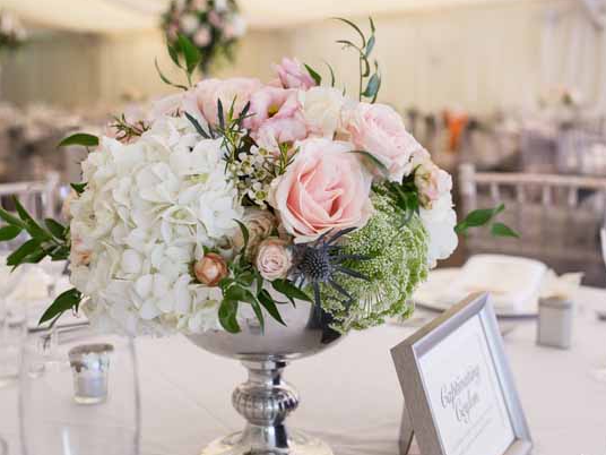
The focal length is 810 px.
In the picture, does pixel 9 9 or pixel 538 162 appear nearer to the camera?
pixel 538 162

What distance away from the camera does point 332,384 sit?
4.09 ft

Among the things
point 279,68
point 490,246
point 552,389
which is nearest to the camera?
point 279,68

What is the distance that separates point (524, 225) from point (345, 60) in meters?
11.6

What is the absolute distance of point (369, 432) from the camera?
108 cm

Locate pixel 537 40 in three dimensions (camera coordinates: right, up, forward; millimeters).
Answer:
(3164, 2528, 11071)

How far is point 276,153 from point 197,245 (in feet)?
0.40

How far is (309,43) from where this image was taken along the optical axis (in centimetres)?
1393

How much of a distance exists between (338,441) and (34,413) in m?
0.51

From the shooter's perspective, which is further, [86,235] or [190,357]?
[190,357]

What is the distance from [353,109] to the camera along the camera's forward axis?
856 millimetres

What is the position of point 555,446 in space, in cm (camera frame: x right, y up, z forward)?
(31, -27, 104)

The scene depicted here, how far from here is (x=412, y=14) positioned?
40.5 feet

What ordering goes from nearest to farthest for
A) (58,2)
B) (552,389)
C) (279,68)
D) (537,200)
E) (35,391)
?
(35,391)
(279,68)
(552,389)
(537,200)
(58,2)

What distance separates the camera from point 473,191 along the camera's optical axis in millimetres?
2419

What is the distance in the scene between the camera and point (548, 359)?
4.46 ft

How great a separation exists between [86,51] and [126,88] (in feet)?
5.15

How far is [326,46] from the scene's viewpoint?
13.6 meters

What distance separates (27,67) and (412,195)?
1820 centimetres

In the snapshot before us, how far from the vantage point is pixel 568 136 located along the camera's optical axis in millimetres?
5793

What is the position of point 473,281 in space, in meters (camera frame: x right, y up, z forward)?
(0.34, -0.11, 1.64)

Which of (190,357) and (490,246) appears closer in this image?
(190,357)

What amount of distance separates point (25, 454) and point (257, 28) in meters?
13.9
